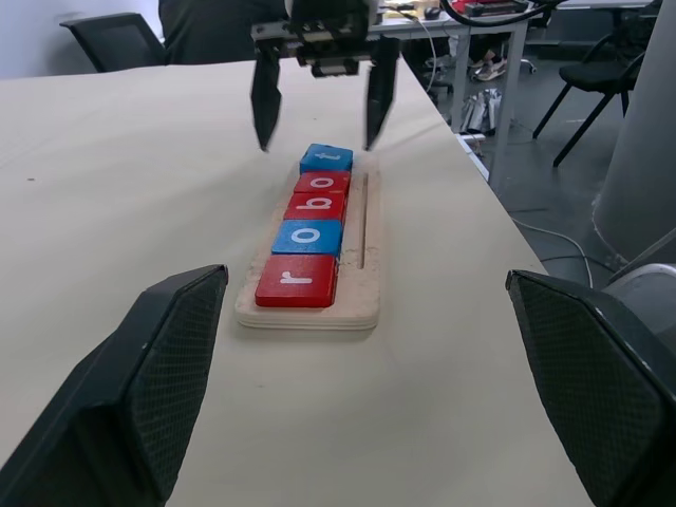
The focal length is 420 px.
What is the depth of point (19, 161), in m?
0.36
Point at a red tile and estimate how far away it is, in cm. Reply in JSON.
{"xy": [294, 280], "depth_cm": 17.7}
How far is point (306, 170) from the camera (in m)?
0.28
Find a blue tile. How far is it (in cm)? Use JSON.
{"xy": [299, 237], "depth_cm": 20.5}
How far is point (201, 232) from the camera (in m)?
0.24
